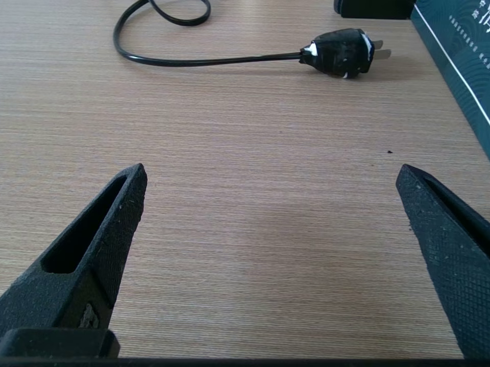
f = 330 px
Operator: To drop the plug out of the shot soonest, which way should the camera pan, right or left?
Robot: left
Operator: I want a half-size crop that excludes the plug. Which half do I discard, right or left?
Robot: right
